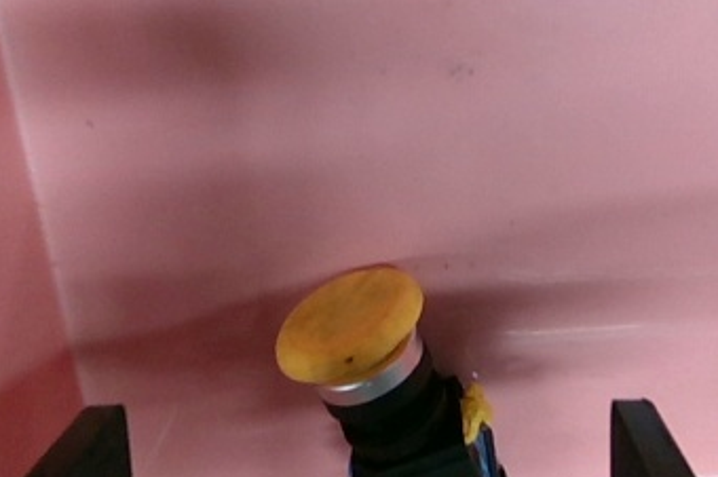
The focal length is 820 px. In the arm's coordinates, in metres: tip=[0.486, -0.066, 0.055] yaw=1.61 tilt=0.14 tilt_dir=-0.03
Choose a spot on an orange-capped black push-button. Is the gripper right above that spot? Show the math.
Orange-capped black push-button: at (379, 427)
Where the gripper would land: (379, 344)
Gap right in the image ≈ 0.000 m
Gap up in the image ≈ -0.023 m
Image right, in the arm's axes = (cos(yaw), sin(yaw)) = (cos(1.61), sin(1.61)) = (-0.039, 0.999)
Image up, in the arm's axes = (-sin(yaw), cos(yaw)) = (-0.999, -0.039)
Move = gap right × image right + gap up × image up = 0.000 × (-0.039, 0.999) + (-0.023) × (-0.999, -0.039) = (0.023, 0.001) m
Target = tip + move = (0.486, -0.066) + (0.023, 0.001) = (0.509, -0.065) m
Length of the move = √(0.023² + 0.001²) = 0.023 m
Lined up (within 0.02 m)? 0.023 ≥ 0.02, so no
